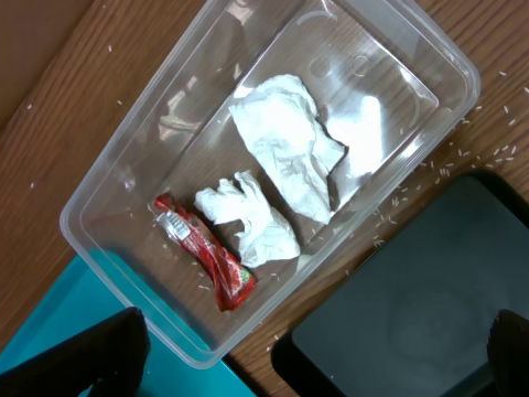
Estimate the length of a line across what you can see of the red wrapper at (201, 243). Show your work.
True size ≈ 13.6 cm
Endpoints: (166, 193), (242, 301)
Size in the image = √((242 - 166)² + (301 - 193)²) = 132 px
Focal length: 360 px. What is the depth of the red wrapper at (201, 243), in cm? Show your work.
Depth = focal length × true size / size in the image = 360 × 13.6 / 132 = 37.1 cm
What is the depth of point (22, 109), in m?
0.421
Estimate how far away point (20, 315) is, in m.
0.467
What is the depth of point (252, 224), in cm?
34.2
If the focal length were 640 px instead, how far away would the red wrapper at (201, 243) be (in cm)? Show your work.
Depth = focal length × true size / size in the image = 640 × 13.6 / 132 = 65.9 cm
